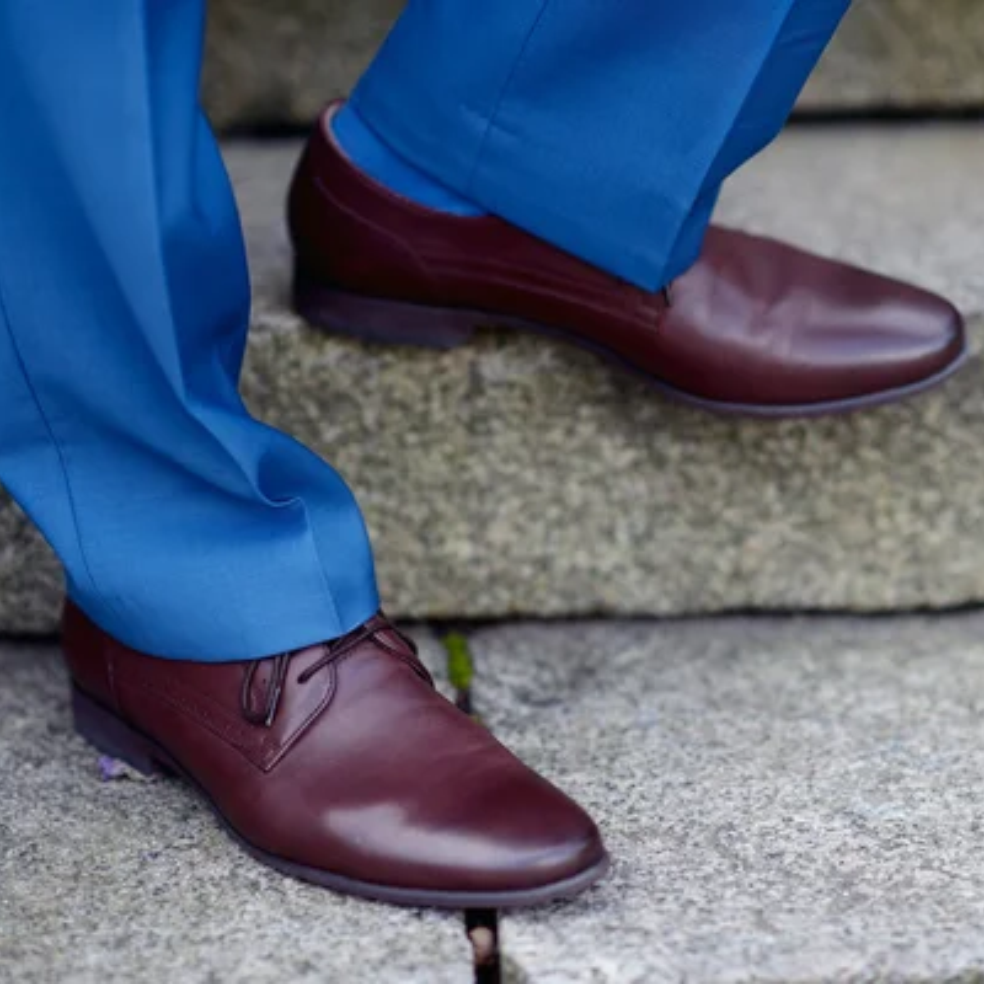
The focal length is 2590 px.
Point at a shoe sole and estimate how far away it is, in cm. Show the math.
Pixel: (466, 323)
Opposite edges: (293, 303), (948, 377)
Size in pixels = √((948 - 293)² + (377 - 303)²) = 659 px
Real size ≈ 28.7 cm
Depth = focal length · real size / size in pixels = 2590 · 28.7 / 659 = 112.8 cm
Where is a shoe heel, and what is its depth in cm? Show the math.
Pixel: (380, 316)
Opposite edges: (293, 298), (471, 335)
Size in pixels = √((471 - 293)² + (335 - 298)²) = 182 px
Real size ≈ 7.9 cm
Depth = focal length · real size / size in pixels = 2590 · 7.9 / 182 = 112.4 cm
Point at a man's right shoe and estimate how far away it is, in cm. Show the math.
Pixel: (658, 338)
Opposite edges: (293, 239), (963, 362)
Size in pixels = √((963 - 293)² + (362 - 239)²) = 681 px
Real size ≈ 29.0 cm
Depth = focal length · real size / size in pixels = 2590 · 29.0 / 681 = 110.3 cm
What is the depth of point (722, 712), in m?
1.110
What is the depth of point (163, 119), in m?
0.926
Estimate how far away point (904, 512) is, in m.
1.181
